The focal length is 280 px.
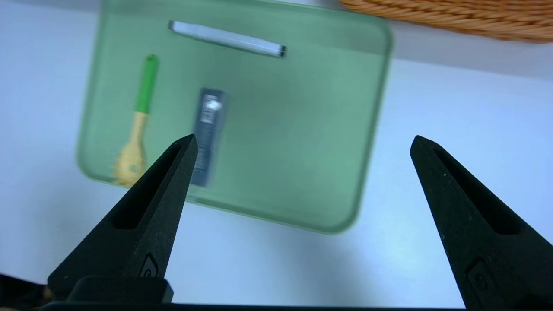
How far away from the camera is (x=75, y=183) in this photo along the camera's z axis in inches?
15.37

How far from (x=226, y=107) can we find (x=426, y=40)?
259 millimetres

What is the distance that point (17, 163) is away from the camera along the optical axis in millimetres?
401

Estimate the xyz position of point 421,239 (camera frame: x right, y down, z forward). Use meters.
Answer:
(0.171, 0.098, 0.336)

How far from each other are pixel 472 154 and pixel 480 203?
298mm

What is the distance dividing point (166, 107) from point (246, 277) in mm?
246

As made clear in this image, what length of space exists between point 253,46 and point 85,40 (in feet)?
0.801

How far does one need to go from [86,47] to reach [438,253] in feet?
1.756

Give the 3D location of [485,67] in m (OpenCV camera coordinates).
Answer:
(0.244, -0.107, 0.328)

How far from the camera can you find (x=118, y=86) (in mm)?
380

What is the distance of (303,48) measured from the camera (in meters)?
0.351

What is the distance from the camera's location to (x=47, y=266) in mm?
396

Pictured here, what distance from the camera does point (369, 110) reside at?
34.2 cm

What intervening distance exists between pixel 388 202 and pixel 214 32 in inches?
11.84

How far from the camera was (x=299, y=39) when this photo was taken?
1.152ft

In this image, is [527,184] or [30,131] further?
[30,131]

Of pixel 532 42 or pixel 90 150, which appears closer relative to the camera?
pixel 532 42

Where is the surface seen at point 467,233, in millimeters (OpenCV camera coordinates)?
(55, 22, 81)

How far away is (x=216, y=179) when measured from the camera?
364 mm

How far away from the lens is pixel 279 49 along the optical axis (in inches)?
13.39

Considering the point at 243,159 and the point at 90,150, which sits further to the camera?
the point at 90,150
